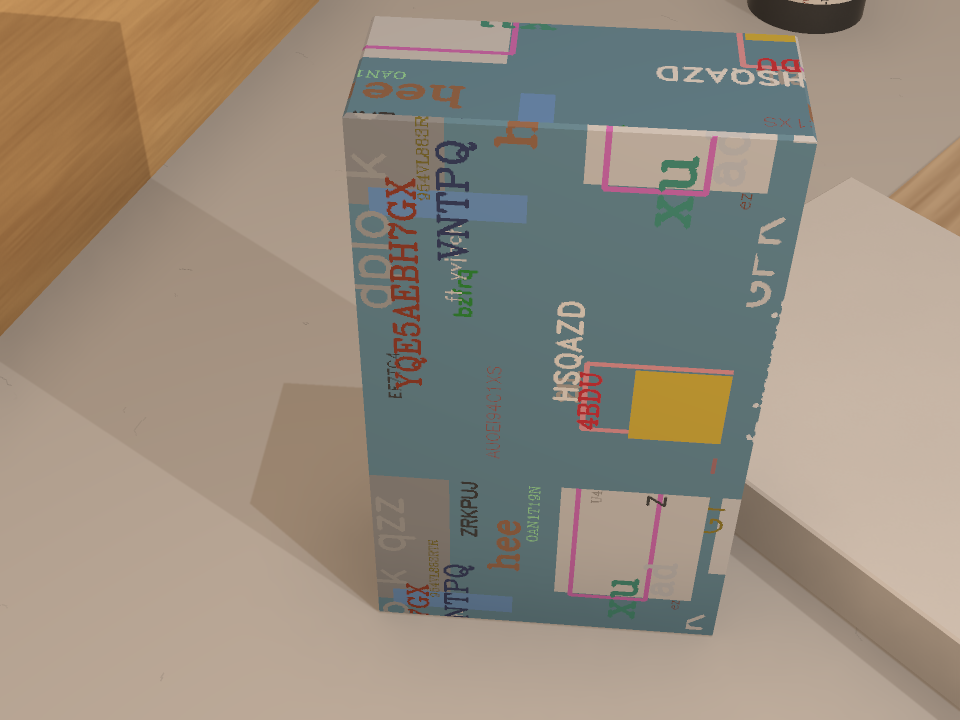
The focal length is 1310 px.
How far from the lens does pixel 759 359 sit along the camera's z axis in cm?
29.2

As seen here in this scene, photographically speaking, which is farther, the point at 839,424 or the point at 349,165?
the point at 839,424

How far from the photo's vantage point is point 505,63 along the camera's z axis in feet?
0.895

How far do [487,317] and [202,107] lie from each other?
29.9 centimetres

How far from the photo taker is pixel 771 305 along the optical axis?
0.923 feet

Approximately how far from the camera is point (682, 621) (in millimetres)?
359

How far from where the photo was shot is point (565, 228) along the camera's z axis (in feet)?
0.893

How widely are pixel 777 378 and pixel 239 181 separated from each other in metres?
0.233

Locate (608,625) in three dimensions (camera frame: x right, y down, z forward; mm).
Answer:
(36, 73, 363)

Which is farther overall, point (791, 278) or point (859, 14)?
point (859, 14)

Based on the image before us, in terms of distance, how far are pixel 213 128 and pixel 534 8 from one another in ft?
0.570

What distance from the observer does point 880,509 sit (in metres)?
0.366

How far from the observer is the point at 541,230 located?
0.896 ft

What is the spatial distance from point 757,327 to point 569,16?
1.217 ft

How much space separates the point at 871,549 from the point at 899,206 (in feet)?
0.537

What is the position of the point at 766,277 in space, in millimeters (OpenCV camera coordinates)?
(60, -17, 276)

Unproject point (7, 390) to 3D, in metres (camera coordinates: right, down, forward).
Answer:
(-0.156, 0.010, 0.433)

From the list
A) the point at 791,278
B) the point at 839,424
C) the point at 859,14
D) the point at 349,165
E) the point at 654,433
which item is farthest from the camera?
the point at 859,14

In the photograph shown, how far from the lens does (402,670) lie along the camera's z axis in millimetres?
354

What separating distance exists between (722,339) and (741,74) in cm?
5.7

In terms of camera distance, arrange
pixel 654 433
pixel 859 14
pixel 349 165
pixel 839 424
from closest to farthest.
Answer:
pixel 349 165 → pixel 654 433 → pixel 839 424 → pixel 859 14

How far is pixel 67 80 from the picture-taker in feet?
1.490
